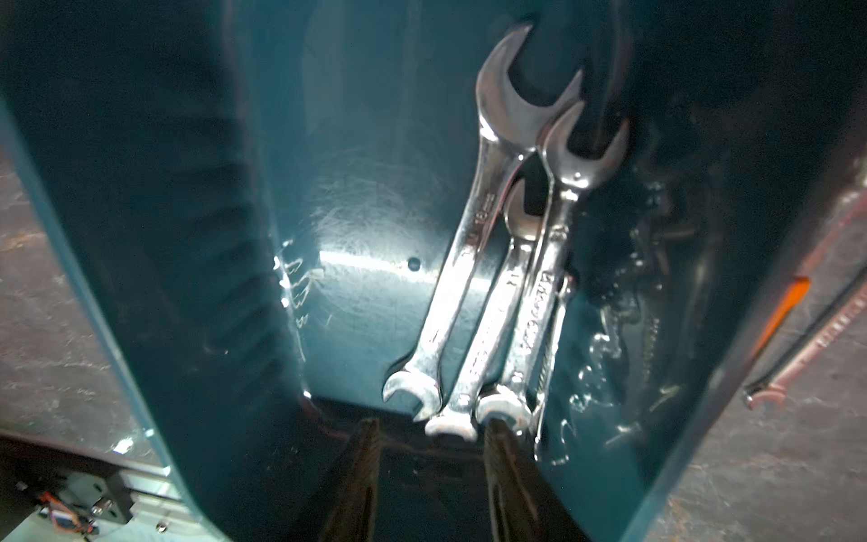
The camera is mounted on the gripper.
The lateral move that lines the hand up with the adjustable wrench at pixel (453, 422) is 1.3 cm to the right.
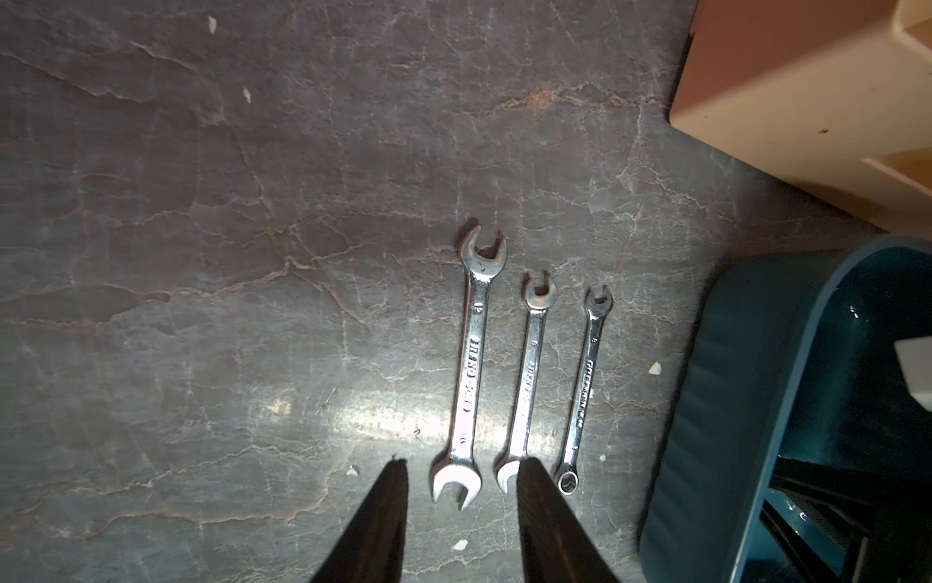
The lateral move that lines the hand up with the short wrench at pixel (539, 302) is 4.3 cm to the right.
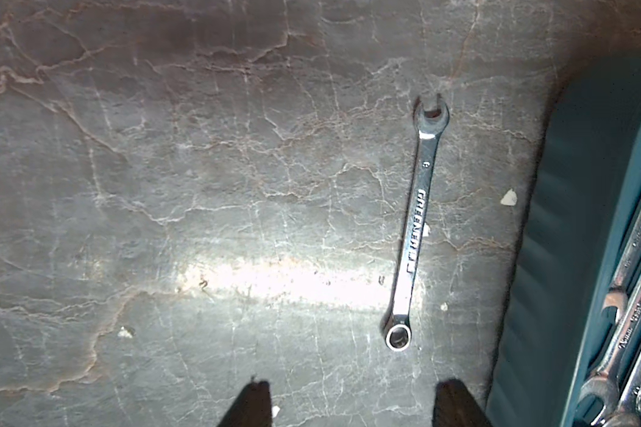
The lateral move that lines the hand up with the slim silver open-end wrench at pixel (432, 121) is 3.7 cm to the right.
